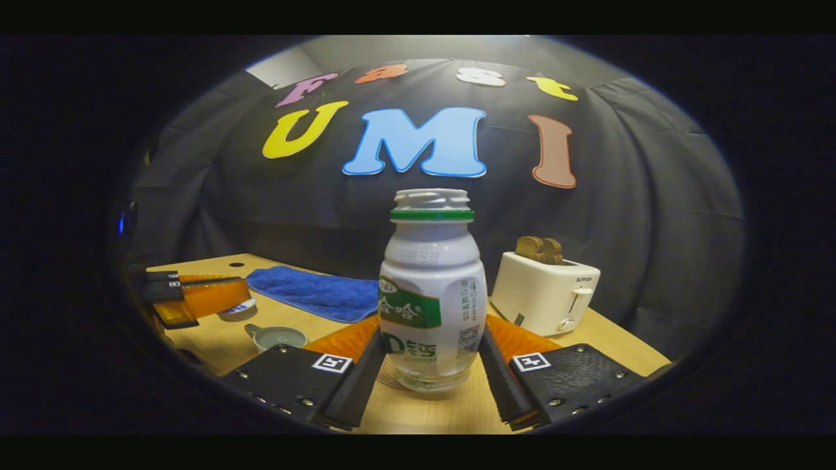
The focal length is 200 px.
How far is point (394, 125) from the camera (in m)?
0.412
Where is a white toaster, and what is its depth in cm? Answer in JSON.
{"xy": [541, 296], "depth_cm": 26.1}
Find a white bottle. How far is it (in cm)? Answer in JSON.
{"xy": [434, 291], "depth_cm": 8.7}
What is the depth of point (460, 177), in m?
0.428
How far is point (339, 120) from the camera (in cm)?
42.1
